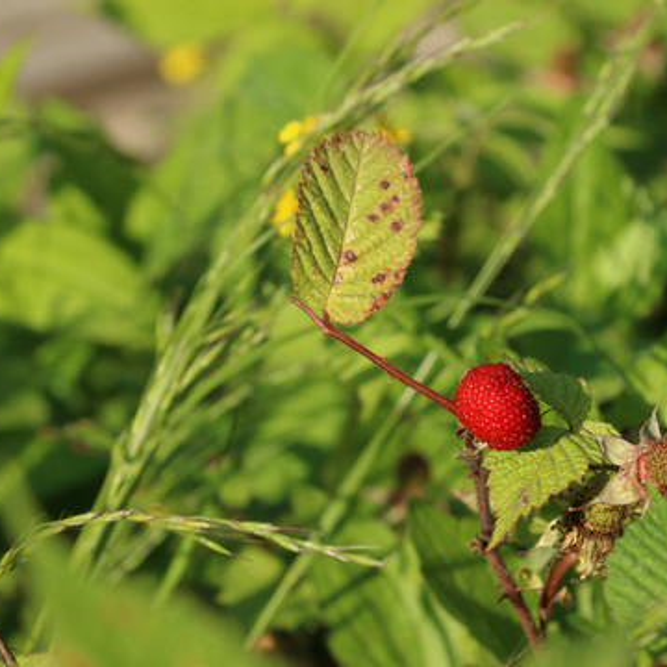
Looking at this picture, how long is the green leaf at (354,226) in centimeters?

3.6

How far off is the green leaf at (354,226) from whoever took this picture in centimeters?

28.2

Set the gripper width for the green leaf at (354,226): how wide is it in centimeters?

2.3

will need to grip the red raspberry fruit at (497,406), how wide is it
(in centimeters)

1.6

